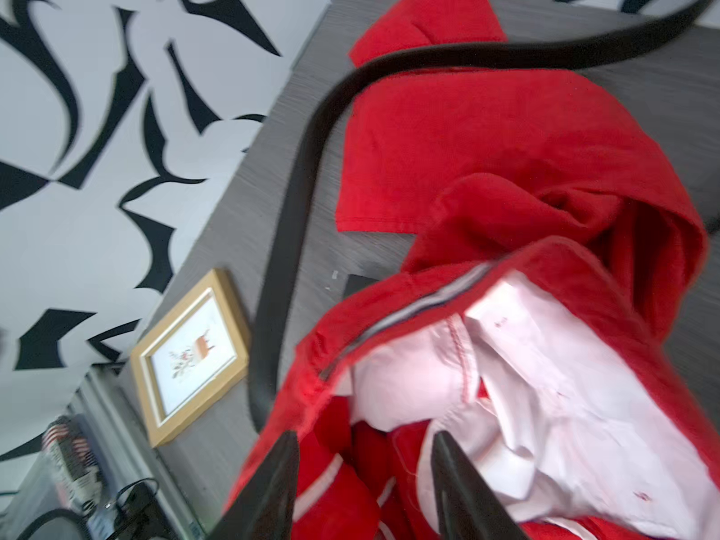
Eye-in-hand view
Q: Less than 0.2 m from the camera: is that where the spot at pixel (97, 449) is?
(A) Yes
(B) No
A: B
Q: I'm trying to tell which is farther from the camera, the spot at pixel (496, 512) or the spot at pixel (678, 213).
(A) the spot at pixel (496, 512)
(B) the spot at pixel (678, 213)
A: B
Q: What depth would a depth sensor at the camera report for the spot at pixel (486, 490)?
(A) 0.067 m
(B) 0.130 m
(C) 0.254 m
(D) 0.494 m
A: A
Q: Tell me the distance from the camera to the red trousers located at (492, 155).
(A) 0.415 m
(B) 0.275 m
(C) 0.627 m
(D) 0.182 m
A: B
Q: Between the spot at pixel (256, 225) and the spot at pixel (668, 114), which is further from where the shot was taken?
(A) the spot at pixel (256, 225)
(B) the spot at pixel (668, 114)
A: A
Q: In this picture, how far from the camera is the spot at pixel (600, 119)?
(A) 0.223 m
(B) 0.471 m
(C) 0.991 m
(D) 2.088 m
A: A
